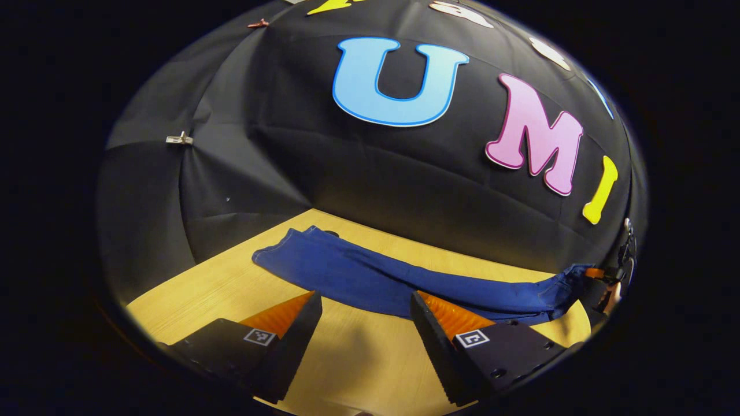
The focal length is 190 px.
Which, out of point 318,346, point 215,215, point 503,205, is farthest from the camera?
point 215,215

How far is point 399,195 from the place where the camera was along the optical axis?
0.475 meters

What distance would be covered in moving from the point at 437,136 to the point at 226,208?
2.278ft

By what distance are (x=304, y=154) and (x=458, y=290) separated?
0.562 m

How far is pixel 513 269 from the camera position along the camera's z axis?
45.6 centimetres

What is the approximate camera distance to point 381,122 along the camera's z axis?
0.369 m

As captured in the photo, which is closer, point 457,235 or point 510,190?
point 510,190

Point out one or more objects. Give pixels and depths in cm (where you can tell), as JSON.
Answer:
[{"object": "black cloth wall", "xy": [404, 185], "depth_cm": 45.0}, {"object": "metal clip", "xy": [179, 138]}, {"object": "wooden table", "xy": [219, 289]}]

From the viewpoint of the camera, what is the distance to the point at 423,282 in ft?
1.187

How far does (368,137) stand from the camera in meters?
0.403

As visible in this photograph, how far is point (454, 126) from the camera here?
33.1cm

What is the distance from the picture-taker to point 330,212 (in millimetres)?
608

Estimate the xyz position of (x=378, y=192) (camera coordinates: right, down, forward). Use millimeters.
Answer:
(26, -59, 490)

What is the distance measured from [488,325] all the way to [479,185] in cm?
39.2

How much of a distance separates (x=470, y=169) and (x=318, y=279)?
41.6cm

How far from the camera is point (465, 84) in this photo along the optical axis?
0.270m

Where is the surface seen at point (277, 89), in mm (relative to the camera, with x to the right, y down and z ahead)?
(-270, -406, 379)

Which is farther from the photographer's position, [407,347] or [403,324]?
[403,324]
